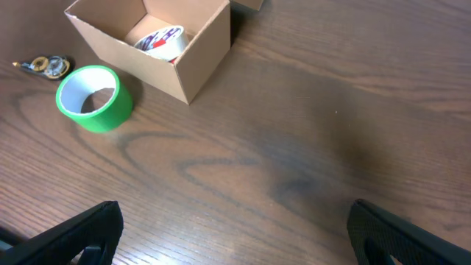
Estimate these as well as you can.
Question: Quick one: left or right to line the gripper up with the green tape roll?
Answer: left

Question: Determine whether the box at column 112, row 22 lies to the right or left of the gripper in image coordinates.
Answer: left

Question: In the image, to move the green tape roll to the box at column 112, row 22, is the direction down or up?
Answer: up

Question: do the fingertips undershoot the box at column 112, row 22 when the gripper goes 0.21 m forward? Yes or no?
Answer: yes

